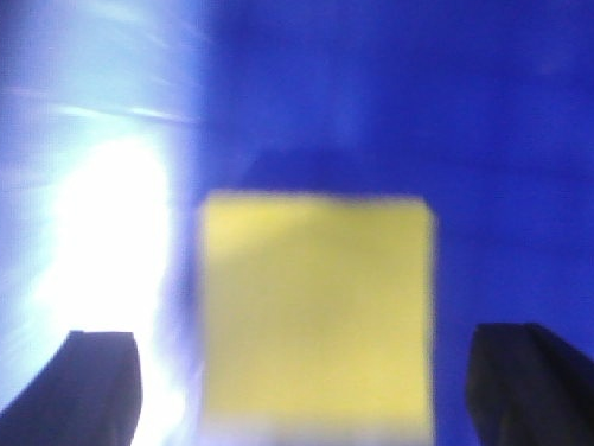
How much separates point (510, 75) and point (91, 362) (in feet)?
0.550

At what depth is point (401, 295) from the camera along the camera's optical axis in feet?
0.520

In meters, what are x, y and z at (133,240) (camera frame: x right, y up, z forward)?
(-0.055, -0.006, 0.199)

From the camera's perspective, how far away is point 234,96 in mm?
198

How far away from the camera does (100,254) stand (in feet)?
0.652

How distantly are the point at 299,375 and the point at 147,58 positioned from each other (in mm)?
115

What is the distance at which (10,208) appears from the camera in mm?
193

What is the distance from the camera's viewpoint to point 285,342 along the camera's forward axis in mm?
154

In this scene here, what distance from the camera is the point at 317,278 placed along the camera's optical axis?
0.156m

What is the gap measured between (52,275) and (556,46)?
188mm

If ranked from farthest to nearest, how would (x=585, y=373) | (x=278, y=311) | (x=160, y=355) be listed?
(x=160, y=355), (x=278, y=311), (x=585, y=373)

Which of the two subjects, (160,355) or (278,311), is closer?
(278,311)

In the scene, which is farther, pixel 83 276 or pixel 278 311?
pixel 83 276

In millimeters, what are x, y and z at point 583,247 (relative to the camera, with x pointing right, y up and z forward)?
(100, -8, 205)

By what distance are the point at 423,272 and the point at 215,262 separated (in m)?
0.056

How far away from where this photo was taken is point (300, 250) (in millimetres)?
157

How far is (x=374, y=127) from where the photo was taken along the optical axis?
0.198 meters

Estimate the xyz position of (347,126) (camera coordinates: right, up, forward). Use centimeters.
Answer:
(1.7, 3.3, 19.7)

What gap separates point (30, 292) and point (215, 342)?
78mm

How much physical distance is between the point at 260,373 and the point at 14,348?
90mm

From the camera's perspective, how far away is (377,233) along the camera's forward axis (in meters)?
0.158

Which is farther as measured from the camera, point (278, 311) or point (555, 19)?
point (555, 19)

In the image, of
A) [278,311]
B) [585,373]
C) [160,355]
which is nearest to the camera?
[585,373]
